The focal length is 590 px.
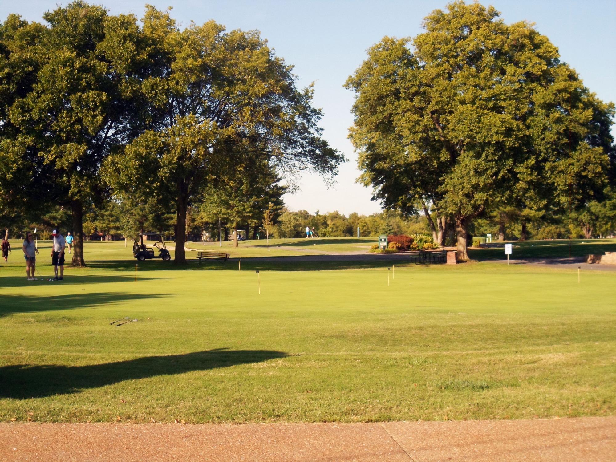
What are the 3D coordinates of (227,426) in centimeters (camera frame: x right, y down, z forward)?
(-85, 207, 623)

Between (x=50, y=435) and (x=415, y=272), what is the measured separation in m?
31.9

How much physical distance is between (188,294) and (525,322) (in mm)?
11496

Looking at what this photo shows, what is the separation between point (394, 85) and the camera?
41500mm

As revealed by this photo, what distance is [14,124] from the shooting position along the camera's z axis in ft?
108

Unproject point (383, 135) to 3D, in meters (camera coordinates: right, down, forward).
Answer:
(5.59, -7.13, 43.62)

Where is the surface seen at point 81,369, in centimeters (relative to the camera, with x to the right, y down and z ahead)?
(-340, 207, 880)

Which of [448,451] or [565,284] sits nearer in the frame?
[448,451]

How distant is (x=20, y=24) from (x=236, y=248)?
1625 inches

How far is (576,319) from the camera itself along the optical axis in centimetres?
1395

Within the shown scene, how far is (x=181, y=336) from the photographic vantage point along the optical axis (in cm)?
1170

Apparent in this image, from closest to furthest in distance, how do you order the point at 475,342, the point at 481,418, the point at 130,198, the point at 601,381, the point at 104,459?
the point at 104,459 → the point at 481,418 → the point at 601,381 → the point at 475,342 → the point at 130,198

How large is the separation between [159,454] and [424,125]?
3715 cm

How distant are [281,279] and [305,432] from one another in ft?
77.4

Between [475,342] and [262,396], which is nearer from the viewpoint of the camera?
[262,396]

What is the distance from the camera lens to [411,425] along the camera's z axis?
20.5ft

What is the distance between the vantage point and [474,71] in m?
38.7

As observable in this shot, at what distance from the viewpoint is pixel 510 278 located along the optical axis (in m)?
29.8

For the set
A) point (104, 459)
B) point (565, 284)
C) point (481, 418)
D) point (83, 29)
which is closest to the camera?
point (104, 459)

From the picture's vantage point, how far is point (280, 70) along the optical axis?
38562 mm

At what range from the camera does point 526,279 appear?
28938mm

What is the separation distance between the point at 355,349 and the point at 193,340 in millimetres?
3162

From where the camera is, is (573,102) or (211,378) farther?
(573,102)
